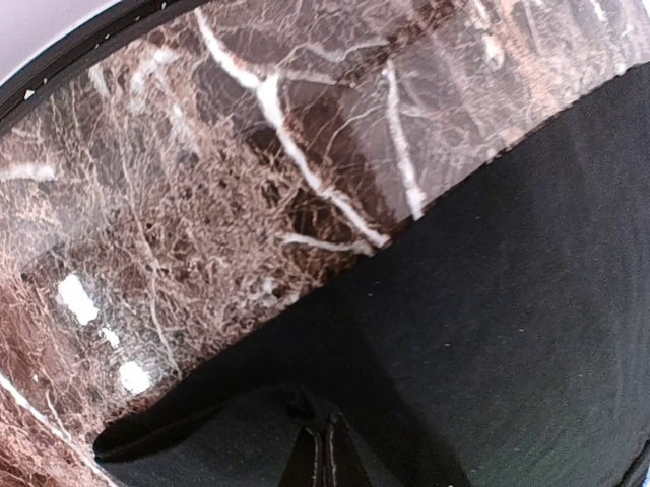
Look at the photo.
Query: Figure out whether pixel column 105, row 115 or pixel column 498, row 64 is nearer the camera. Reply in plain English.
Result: Looking at pixel column 498, row 64 and pixel column 105, row 115, what sits nearer the lens is pixel column 105, row 115.
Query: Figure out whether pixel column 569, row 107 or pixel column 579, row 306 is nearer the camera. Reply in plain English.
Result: Looking at pixel column 579, row 306 and pixel column 569, row 107, what sits nearer the lens is pixel column 569, row 107.
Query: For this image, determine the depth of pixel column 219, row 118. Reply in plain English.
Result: Looking through the camera, pixel column 219, row 118 is about 10.7 cm away.
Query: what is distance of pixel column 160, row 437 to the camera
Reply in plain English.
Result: In this image, the depth of pixel column 160, row 437 is roughly 11.5 cm.
